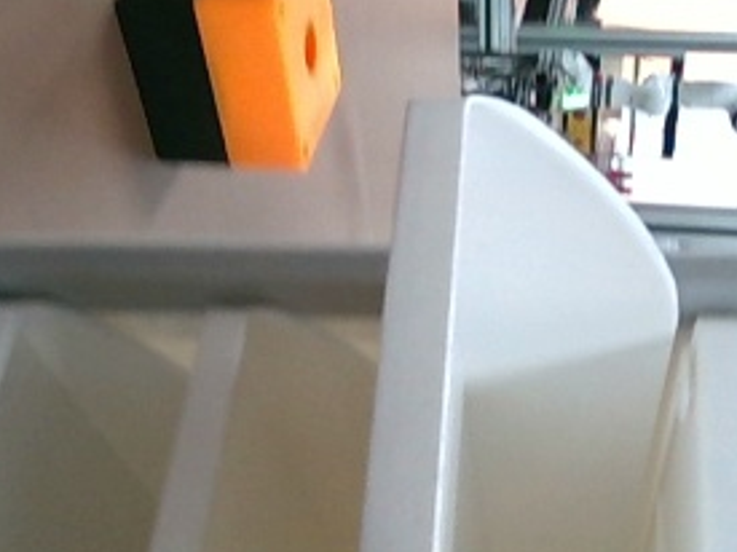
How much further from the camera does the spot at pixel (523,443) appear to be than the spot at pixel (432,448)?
13.4 centimeters
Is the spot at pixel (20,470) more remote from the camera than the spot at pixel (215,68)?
No
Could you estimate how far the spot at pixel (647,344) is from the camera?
26.6 centimeters
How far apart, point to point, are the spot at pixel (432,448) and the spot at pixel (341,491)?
17.6 centimeters
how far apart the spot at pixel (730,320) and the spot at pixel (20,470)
20.1 centimeters
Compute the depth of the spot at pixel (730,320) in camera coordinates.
26.9 centimeters
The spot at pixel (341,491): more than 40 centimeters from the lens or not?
No
